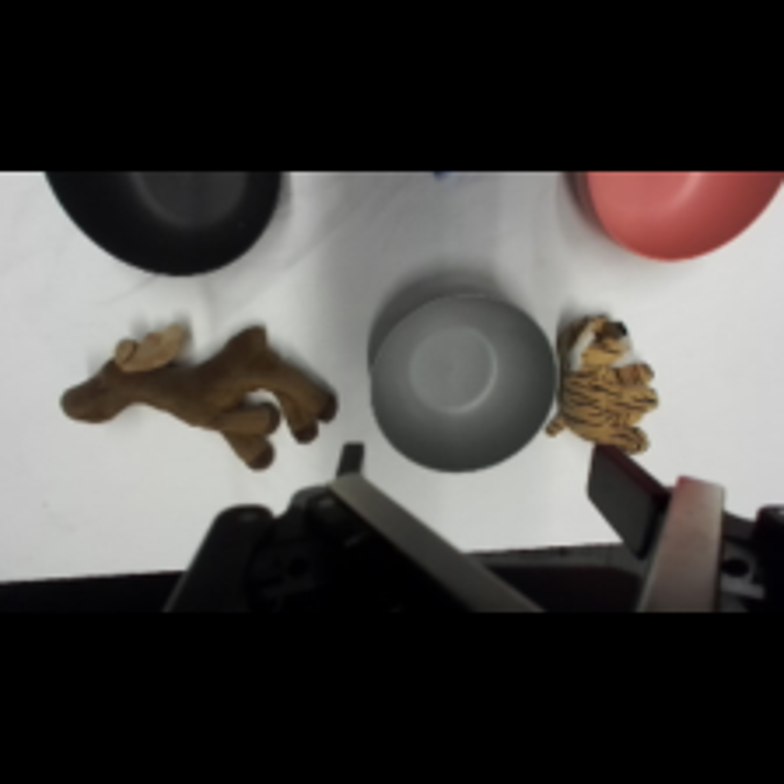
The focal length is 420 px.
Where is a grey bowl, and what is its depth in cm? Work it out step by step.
Position in the image: (463, 383)
Opposite edges: (372, 385), (554, 385)
Apparent size = 554 - 372 = 182 px
Actual size ≈ 17.3 cm
Depth = focal length × actual size / apparent size = 420 × 17.3 / 182 = 39.9 cm
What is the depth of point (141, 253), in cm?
34.9
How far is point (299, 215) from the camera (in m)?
0.39
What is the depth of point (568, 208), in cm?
39.9
